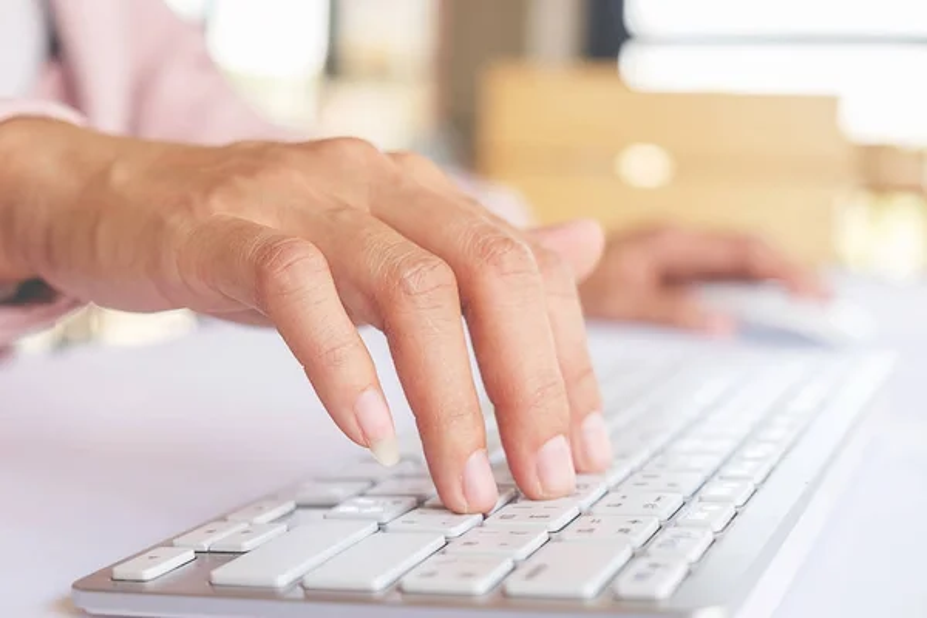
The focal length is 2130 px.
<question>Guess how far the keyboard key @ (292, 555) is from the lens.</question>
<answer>43.4 centimeters.</answer>
